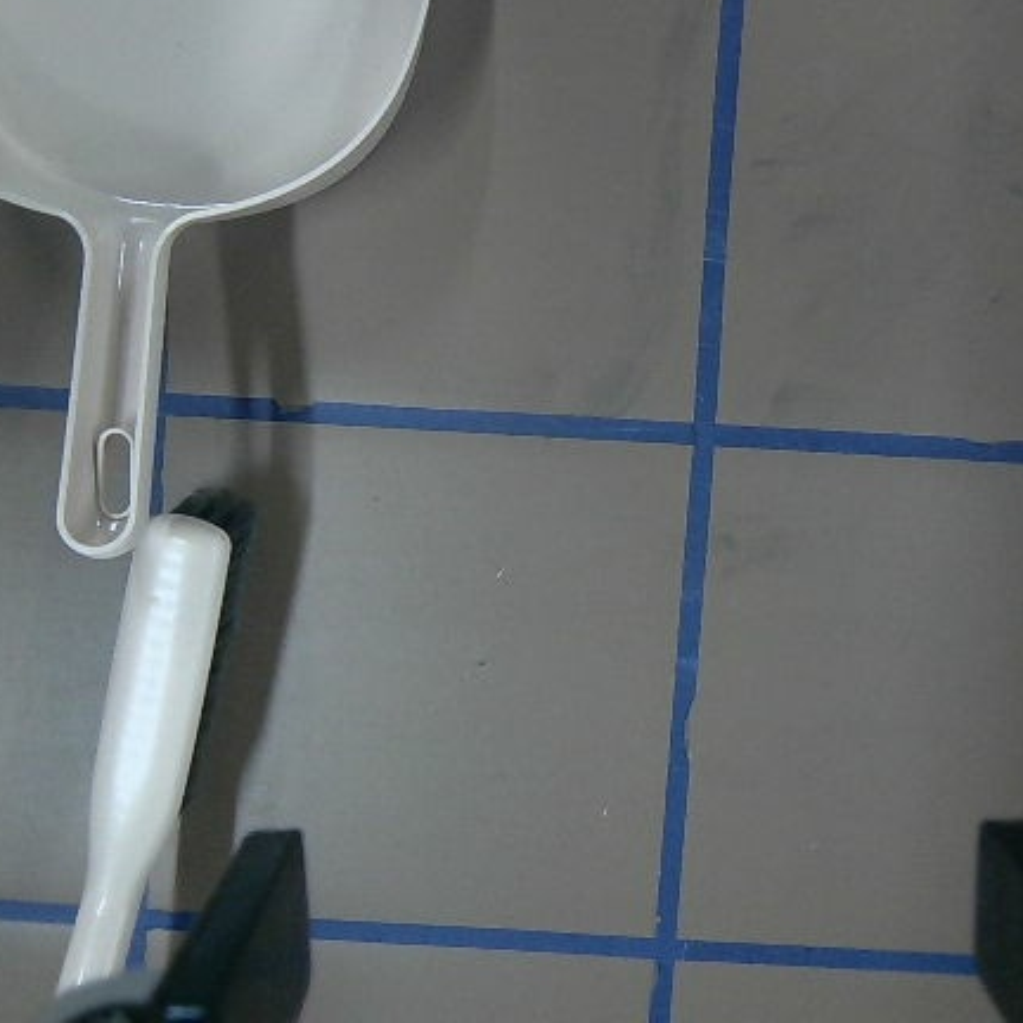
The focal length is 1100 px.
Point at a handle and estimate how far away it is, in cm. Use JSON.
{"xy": [121, 299], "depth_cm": 41.2}
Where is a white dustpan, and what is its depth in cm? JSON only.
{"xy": [138, 62], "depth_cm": 47.2}
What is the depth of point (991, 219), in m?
0.479
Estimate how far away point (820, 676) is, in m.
0.496
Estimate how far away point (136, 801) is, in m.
0.445
